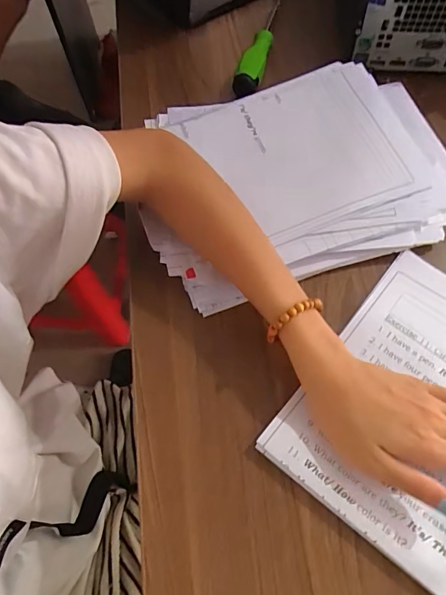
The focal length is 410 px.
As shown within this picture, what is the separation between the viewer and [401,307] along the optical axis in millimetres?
328

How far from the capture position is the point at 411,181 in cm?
35.7

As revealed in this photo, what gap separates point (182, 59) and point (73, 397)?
42.5 cm

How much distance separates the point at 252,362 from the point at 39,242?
17.6 cm

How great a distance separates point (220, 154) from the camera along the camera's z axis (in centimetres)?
39.8

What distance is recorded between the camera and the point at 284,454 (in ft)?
0.894

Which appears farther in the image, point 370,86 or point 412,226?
point 370,86

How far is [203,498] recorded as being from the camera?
0.876 feet

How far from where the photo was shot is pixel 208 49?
1.656ft

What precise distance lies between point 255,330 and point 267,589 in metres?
0.174

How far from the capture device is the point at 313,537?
254mm

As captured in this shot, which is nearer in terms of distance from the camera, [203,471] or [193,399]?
[203,471]

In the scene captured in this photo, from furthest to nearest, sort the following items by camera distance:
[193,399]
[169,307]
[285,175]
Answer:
[285,175] → [169,307] → [193,399]

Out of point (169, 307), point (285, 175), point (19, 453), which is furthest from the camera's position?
point (285, 175)

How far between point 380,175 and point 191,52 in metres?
0.295

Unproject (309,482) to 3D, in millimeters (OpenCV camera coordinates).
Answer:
(57, 121, 264)

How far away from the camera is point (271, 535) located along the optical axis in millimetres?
254

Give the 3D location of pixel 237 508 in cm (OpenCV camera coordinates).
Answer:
(1.0, 13.8, 26.3)

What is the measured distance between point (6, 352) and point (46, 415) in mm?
179

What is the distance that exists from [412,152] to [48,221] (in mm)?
309

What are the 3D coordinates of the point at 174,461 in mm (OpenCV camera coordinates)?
(-33, 114, 282)

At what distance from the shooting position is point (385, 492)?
26.0 cm
